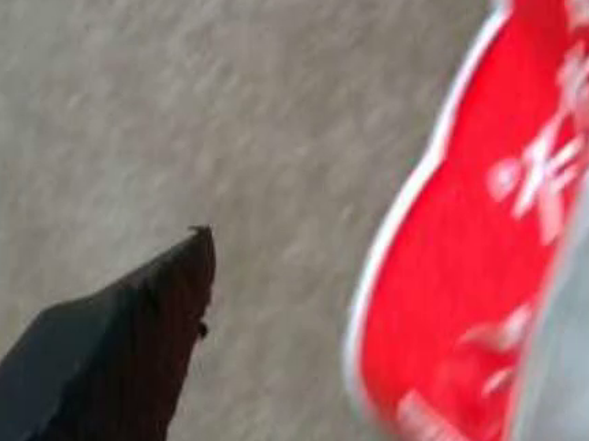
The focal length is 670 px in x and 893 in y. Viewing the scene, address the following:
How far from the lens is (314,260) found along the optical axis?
0.295 metres

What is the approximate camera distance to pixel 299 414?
298mm

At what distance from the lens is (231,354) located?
33.0 cm

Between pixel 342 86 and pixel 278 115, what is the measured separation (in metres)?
0.038

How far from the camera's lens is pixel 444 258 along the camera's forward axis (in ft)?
0.714

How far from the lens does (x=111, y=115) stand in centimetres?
40.5

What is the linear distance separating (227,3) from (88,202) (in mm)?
135

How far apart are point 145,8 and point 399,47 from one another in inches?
6.79

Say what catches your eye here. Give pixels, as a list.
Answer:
- crushed cup (541, 311)

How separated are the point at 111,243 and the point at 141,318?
0.998 feet

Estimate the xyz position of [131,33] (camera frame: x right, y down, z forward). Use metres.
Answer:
(-0.086, -0.077, 0.395)

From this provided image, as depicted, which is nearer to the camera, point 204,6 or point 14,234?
point 204,6

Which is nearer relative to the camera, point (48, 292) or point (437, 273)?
point (437, 273)

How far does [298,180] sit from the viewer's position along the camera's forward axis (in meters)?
0.304

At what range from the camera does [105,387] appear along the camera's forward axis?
0.096 m

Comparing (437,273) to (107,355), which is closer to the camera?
(107,355)

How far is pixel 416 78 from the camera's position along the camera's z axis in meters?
0.263

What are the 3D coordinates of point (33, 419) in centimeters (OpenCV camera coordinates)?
(-3.0, 1.8, 8.4)
